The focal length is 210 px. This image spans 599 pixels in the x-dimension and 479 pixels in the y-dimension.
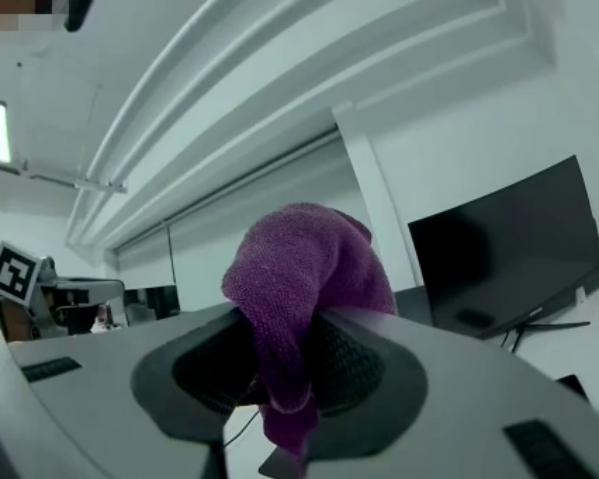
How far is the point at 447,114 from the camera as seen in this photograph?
620 mm

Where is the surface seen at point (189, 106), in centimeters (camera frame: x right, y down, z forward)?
(-52.9, -61.9, 79.9)

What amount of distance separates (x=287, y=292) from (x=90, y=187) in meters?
1.896

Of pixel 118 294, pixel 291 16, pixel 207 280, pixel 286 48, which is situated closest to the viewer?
pixel 118 294

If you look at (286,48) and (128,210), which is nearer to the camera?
(286,48)

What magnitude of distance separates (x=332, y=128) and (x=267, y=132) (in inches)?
13.43

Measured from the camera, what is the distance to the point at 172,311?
69.91 inches

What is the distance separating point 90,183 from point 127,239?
126.0 centimetres

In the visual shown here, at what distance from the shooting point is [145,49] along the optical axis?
114.9cm

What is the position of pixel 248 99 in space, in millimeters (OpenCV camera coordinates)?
(-255, -699, 893)

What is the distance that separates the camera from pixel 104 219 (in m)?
1.973

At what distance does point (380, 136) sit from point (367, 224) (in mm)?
403

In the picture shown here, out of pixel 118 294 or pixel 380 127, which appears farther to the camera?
pixel 380 127

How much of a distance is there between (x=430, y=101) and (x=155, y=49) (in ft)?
7.367

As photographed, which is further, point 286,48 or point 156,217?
point 156,217

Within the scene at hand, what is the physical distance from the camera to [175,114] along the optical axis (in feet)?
2.710

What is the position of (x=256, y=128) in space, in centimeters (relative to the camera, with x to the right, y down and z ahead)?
(-22.8, -59.0, 101.5)

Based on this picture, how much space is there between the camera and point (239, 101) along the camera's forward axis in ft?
3.004

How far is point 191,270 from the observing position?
161.8cm

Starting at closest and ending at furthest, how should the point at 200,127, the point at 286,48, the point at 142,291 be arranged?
1. the point at 286,48
2. the point at 200,127
3. the point at 142,291

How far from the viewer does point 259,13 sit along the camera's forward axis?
2.874ft

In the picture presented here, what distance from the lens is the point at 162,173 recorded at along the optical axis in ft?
4.312

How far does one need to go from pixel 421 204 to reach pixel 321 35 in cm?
84.7
